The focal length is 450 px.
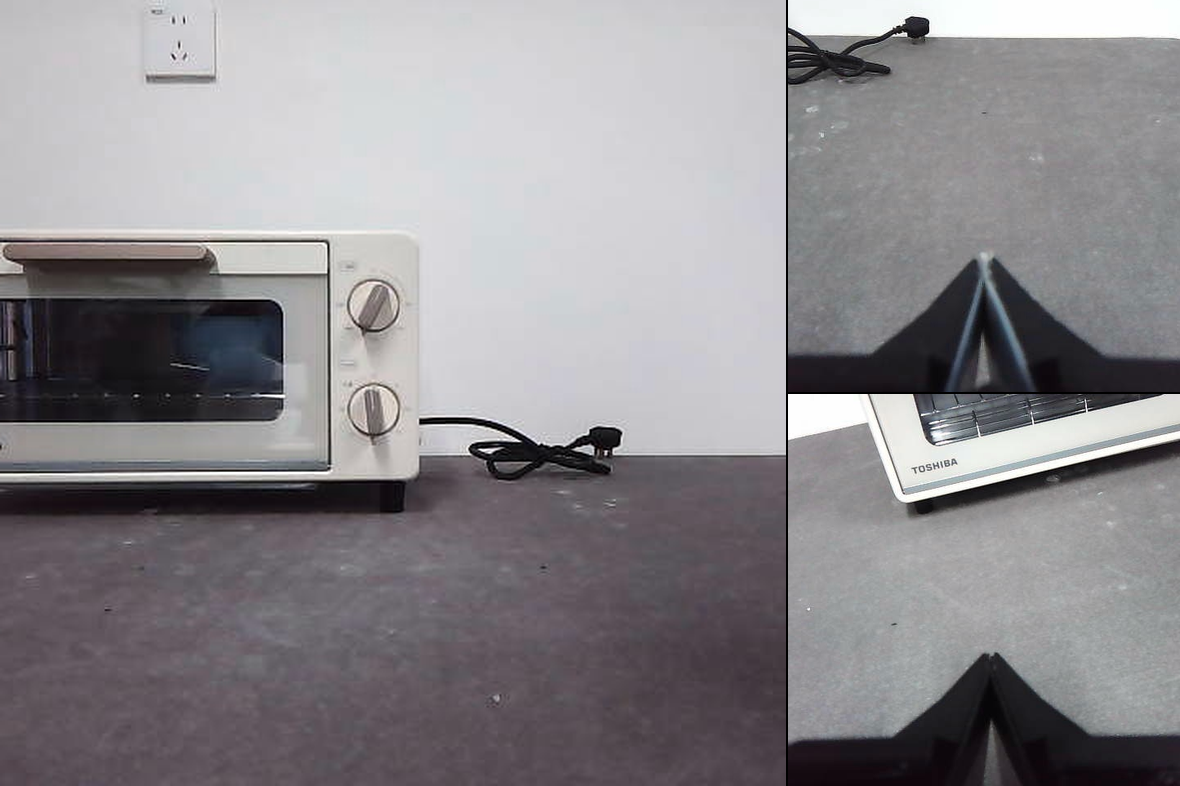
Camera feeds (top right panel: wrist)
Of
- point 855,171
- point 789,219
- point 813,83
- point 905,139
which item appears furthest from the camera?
point 813,83

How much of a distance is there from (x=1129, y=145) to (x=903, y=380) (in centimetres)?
41.4

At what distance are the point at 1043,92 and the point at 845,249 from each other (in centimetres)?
33.1

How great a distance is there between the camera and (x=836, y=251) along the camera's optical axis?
0.996 feet

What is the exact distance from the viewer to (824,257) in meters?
0.299

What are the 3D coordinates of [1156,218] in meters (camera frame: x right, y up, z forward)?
(0.132, -0.017, 0.343)

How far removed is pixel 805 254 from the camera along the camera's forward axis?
30.1cm

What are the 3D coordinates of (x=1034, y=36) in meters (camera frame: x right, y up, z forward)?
(0.082, 0.256, 0.713)

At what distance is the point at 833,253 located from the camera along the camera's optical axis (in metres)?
0.303

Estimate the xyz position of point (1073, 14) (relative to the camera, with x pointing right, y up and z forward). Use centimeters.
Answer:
(14.0, 28.4, 69.3)

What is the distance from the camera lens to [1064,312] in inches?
10.51

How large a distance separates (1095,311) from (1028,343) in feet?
0.652

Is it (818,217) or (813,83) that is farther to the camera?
(813,83)

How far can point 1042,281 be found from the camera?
287 mm

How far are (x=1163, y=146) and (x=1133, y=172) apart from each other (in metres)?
0.063

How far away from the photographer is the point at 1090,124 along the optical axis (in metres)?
0.469

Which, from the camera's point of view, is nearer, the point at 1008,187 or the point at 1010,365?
the point at 1010,365

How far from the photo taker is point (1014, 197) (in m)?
0.361

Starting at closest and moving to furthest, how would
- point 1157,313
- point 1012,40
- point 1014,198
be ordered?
point 1157,313 → point 1014,198 → point 1012,40

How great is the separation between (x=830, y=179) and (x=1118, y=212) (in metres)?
0.235

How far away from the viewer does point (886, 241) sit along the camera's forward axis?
31.4 cm

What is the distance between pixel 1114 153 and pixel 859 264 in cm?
25.4

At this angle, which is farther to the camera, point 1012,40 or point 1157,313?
point 1012,40
